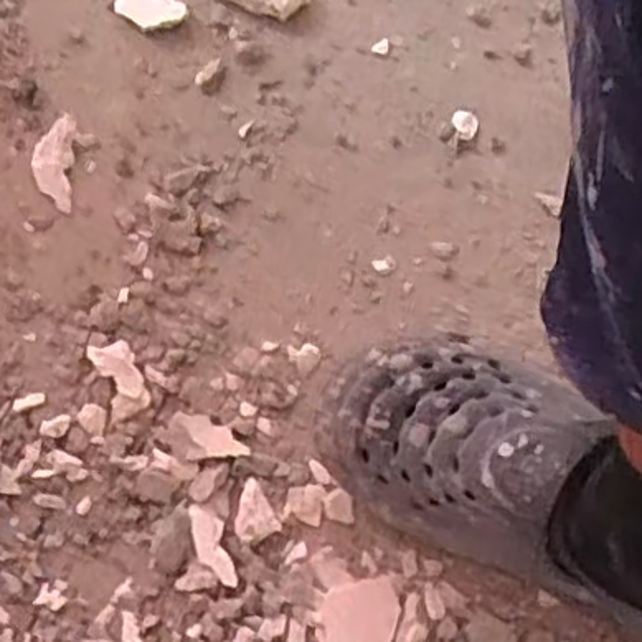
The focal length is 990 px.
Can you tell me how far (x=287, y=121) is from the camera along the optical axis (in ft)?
2.362

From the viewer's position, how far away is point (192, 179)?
0.706 m

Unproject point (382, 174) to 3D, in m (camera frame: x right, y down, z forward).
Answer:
(0.044, -0.106, 0.711)

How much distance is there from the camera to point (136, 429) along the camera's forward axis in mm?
662

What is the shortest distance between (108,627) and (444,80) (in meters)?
0.448

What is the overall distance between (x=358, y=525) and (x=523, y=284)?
19.9cm

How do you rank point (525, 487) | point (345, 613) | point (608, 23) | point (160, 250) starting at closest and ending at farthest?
point (608, 23) → point (525, 487) → point (345, 613) → point (160, 250)

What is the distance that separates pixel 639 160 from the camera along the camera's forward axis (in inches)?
12.71

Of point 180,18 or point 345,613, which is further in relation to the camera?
point 180,18

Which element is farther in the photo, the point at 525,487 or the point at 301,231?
the point at 301,231

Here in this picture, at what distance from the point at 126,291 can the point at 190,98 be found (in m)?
0.155

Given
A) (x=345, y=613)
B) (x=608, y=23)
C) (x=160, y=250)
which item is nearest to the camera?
(x=608, y=23)

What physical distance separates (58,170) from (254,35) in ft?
0.584

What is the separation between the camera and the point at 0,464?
0.655 m

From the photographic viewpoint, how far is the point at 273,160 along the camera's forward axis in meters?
0.711

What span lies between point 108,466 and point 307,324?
16.4cm

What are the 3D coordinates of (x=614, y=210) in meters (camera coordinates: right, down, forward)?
(0.101, -0.038, 0.343)

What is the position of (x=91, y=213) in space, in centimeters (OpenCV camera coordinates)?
(-16.4, -7.7, 69.9)

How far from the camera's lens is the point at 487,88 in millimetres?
726

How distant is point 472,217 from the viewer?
699mm

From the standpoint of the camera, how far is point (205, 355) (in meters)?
0.675

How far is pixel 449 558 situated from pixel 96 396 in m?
0.256
